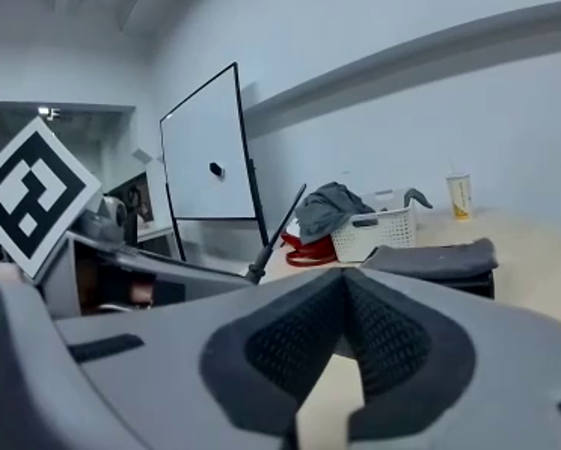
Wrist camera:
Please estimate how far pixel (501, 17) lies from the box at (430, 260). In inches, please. Just about 36.3 in.
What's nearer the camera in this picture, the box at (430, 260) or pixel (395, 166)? Looks like the box at (430, 260).
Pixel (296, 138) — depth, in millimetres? The depth is 1280 mm.
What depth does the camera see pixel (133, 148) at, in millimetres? Estimated at 2615 mm.
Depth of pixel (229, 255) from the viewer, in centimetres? I'd estimate 206.7 cm.
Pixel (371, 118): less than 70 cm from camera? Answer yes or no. no
